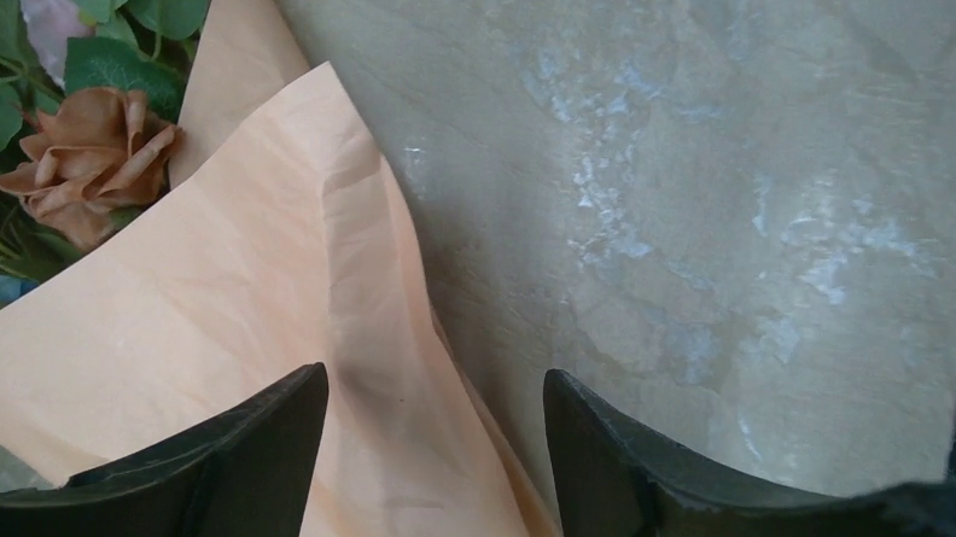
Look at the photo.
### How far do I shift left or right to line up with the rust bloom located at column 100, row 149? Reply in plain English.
Taken left-right from the claw, the rust bloom located at column 100, row 149 is located 4.2in left.

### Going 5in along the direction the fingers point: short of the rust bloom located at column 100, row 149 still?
No.

